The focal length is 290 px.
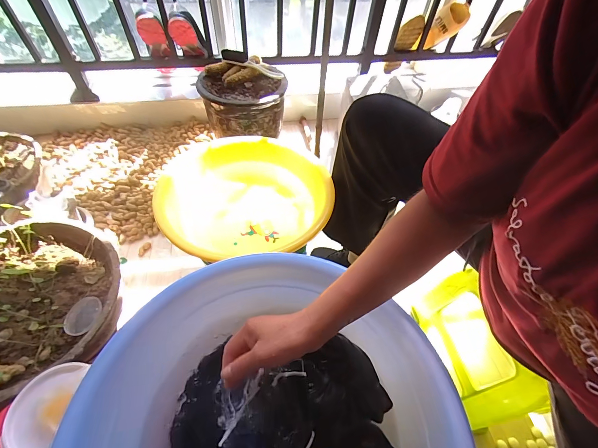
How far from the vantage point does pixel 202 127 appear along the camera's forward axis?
1.18m

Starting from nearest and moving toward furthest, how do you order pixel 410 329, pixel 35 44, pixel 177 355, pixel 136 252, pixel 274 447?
pixel 274 447
pixel 410 329
pixel 177 355
pixel 136 252
pixel 35 44

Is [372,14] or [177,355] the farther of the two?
[372,14]

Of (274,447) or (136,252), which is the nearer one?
(274,447)

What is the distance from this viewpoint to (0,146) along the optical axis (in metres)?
0.94

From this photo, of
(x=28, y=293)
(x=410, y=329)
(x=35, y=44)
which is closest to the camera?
(x=410, y=329)

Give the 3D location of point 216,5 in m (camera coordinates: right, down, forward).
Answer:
(-0.361, -0.963, 1.281)

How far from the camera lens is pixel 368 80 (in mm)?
1069

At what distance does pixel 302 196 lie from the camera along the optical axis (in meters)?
0.66

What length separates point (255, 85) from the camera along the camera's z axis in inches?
34.01

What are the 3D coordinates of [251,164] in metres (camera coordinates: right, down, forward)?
(-0.115, -0.142, 0.698)

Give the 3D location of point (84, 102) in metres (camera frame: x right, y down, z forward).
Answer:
(-0.792, -0.452, 1.078)

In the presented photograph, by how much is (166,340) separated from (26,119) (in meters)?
1.32

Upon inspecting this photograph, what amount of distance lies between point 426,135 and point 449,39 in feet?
3.31

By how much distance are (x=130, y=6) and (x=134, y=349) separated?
1.37 metres

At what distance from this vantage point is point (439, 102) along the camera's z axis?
133.6 centimetres

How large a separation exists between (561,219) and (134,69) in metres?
1.33

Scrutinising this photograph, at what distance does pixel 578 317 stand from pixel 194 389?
0.43 metres

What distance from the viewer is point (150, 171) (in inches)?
40.46

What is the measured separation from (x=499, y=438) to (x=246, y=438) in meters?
0.62

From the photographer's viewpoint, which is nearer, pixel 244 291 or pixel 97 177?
pixel 244 291

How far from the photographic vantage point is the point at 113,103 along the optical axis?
118.4 centimetres

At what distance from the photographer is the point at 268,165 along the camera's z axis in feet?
2.31
